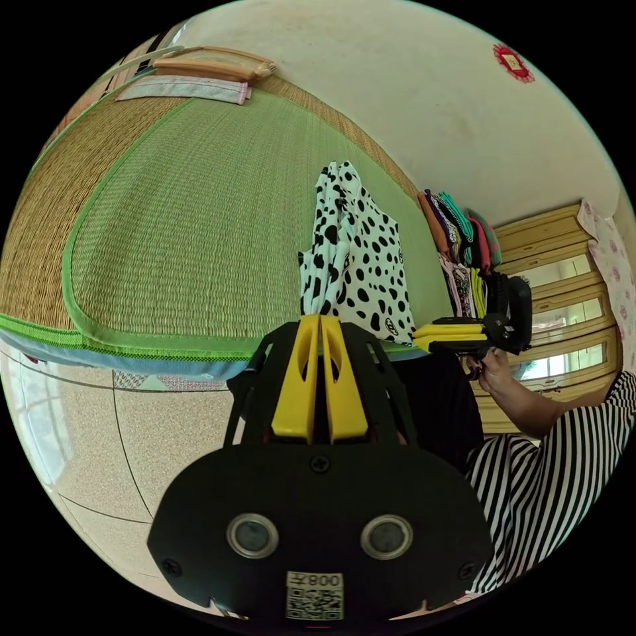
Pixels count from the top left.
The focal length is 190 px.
How much distance separates the camera from point x=273, y=209 (centimeters)?
Answer:
~38.7 cm
How much distance separates the camera from point x=183, y=324 (centimeters)?
Answer:
~23.8 cm
How much distance separates the camera from point x=421, y=168 (centimeters)?
Answer:
~126.3 cm
How much distance separates the camera from point x=331, y=189 (centimeters)?
Answer:
~44.6 cm
